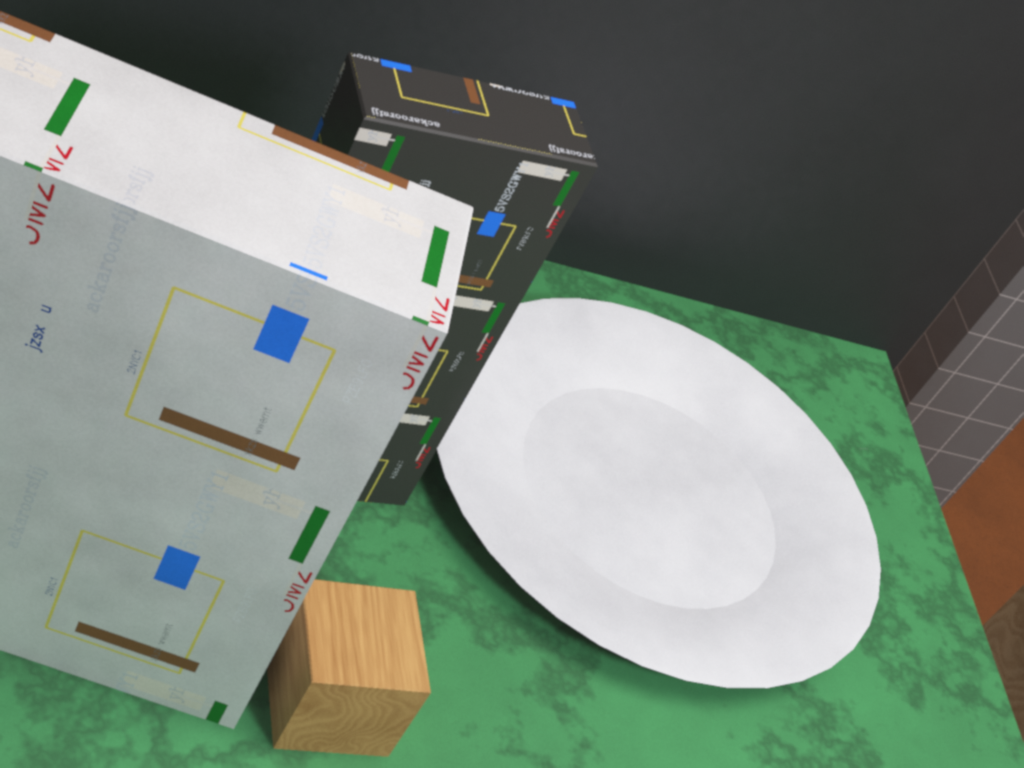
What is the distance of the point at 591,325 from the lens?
760 millimetres

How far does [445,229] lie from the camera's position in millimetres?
456

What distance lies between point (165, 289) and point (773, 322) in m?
0.48

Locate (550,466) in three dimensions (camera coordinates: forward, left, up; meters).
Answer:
(0.697, -0.016, -0.035)

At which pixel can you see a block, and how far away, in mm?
(348, 671), 534 mm

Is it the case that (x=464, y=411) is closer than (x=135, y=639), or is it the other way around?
(x=135, y=639)

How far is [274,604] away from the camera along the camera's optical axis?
506 mm

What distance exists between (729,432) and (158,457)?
0.35 meters

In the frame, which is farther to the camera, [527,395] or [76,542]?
[527,395]

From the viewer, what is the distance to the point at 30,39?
44.0cm

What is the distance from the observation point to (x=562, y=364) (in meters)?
0.74

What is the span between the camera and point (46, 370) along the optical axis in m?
0.45

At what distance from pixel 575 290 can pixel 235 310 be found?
0.38 meters

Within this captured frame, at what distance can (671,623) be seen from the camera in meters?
0.66

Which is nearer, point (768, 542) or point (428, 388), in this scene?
point (428, 388)

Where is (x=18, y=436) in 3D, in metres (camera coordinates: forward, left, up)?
(0.469, 0.141, -0.015)

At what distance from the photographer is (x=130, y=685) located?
1.772ft
